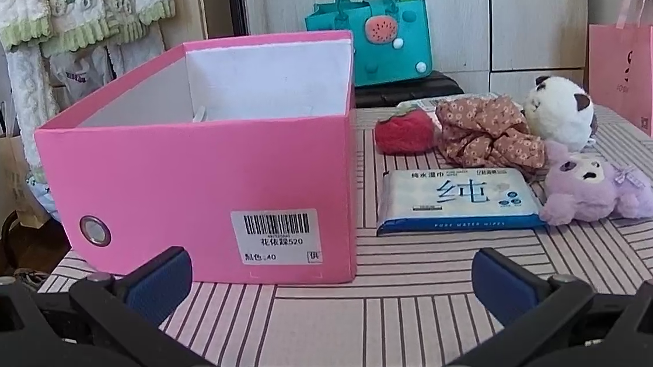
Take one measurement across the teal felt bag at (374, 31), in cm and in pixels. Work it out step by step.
Actual size ≈ 29.0 cm
Opposite edges: (334, 0), (429, 74)
Size in the image = √((429 − 334)² + (74 − 0)²) = 120 px
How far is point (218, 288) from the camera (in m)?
0.254
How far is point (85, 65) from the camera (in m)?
1.227
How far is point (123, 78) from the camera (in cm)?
34.4
